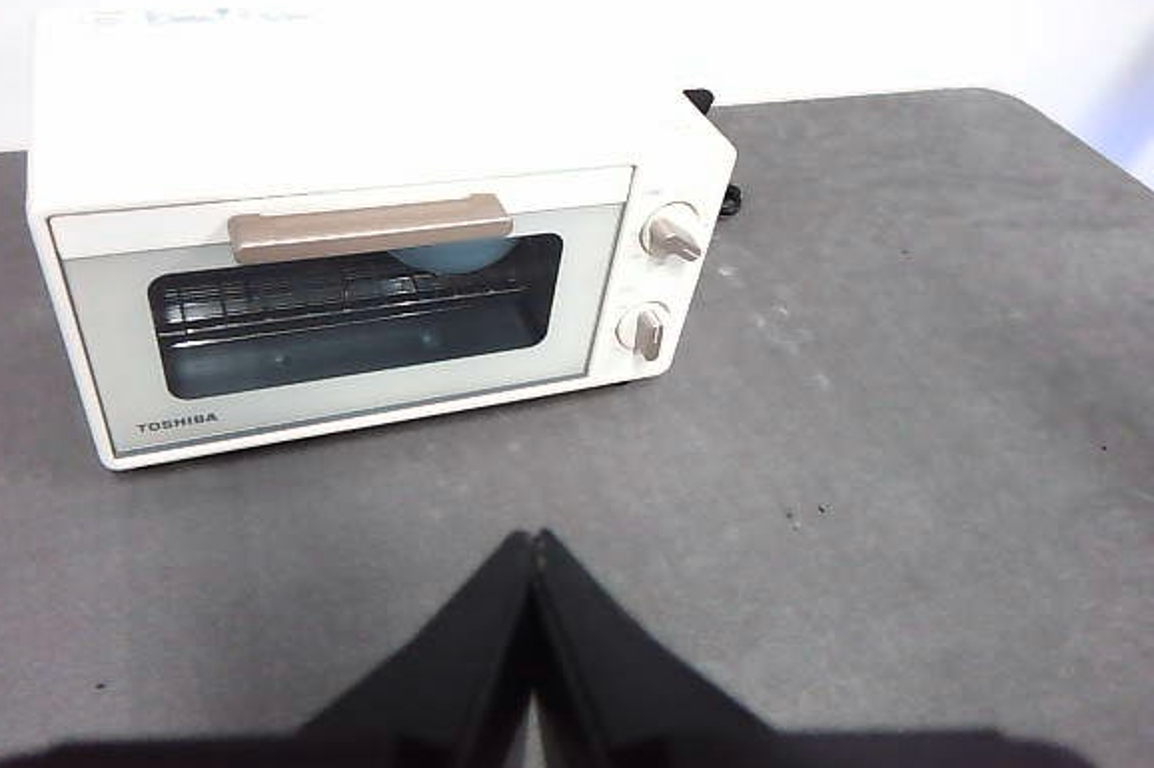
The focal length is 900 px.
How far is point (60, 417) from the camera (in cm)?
56.2
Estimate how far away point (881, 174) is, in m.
0.915
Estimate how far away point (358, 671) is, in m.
0.469
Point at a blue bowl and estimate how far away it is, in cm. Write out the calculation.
Pixel: (460, 256)
Edge pixels: (405, 264), (510, 250)
Span in the image = sqrt((510 - 405)^2 + (264 - 250)^2) = 106 px
Real span ≈ 5.9 cm
Distance = focal length * real span / span in the image = 900 * 5.9 / 106 = 50.1 cm
